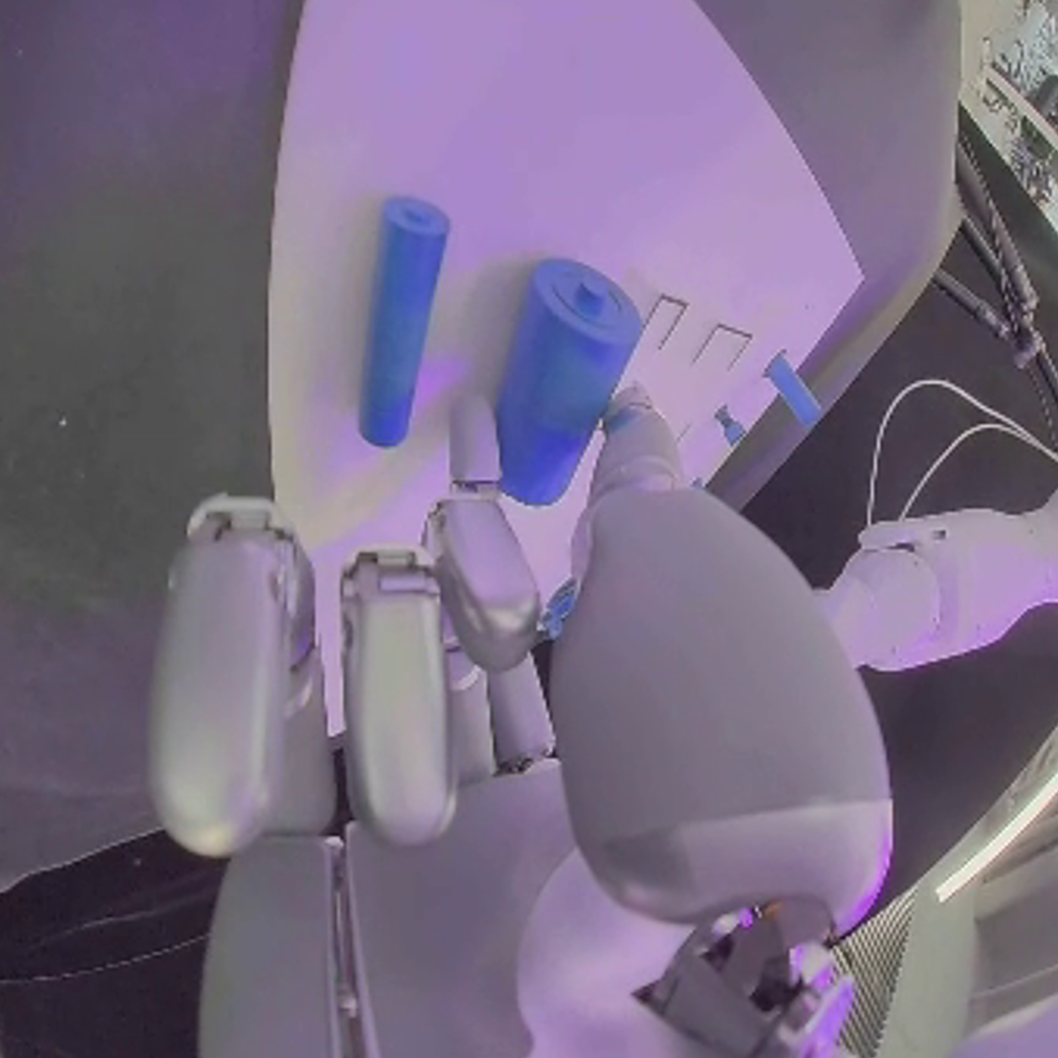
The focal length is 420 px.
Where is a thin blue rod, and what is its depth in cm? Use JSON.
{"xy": [401, 319], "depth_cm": 8.1}
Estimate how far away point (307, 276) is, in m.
0.074
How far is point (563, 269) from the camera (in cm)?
10.5
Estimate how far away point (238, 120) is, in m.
0.047
